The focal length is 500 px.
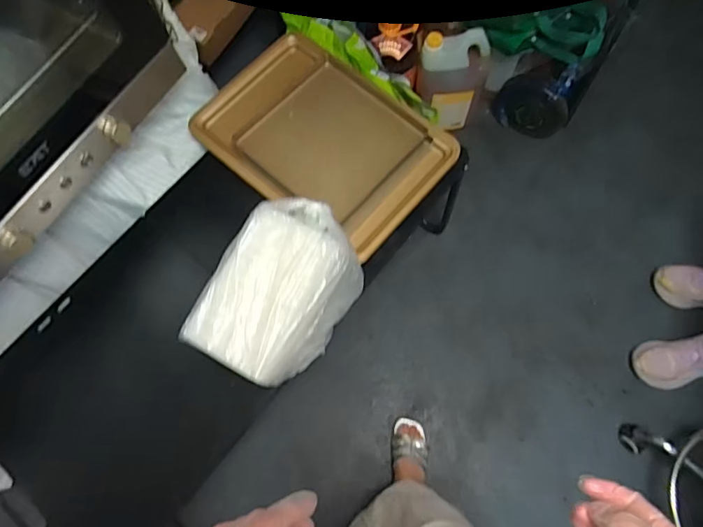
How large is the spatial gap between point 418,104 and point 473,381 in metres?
0.730

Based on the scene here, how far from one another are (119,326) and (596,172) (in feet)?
4.681

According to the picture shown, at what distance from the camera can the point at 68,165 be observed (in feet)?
2.684

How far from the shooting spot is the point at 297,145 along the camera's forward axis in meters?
1.034

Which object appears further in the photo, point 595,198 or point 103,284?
point 595,198

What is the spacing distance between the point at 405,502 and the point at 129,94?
35.21 inches

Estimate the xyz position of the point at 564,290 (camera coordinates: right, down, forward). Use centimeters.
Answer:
(62.2, 7.9, 146.1)

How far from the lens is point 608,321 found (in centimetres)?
141.3

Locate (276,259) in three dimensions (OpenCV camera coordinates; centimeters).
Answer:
(-12.4, -0.6, 82.7)

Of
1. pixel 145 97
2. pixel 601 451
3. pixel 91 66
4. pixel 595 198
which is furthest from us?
pixel 595 198

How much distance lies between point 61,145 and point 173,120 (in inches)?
12.59

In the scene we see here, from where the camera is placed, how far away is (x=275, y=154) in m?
1.022

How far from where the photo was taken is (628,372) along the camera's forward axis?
135.5 centimetres

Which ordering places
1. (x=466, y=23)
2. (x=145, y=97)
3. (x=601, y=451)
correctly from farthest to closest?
1. (x=466, y=23)
2. (x=601, y=451)
3. (x=145, y=97)

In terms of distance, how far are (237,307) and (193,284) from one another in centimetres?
22.7

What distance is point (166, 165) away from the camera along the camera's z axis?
1066 mm

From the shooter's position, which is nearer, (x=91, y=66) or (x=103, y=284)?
(x=91, y=66)

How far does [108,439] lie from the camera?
0.902m

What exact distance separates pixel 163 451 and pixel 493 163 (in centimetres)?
121.0

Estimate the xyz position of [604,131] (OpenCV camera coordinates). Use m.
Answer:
(0.803, -0.421, 1.590)

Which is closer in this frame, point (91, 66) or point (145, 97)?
point (91, 66)

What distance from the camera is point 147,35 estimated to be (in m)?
0.816

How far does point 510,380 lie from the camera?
134.5 centimetres
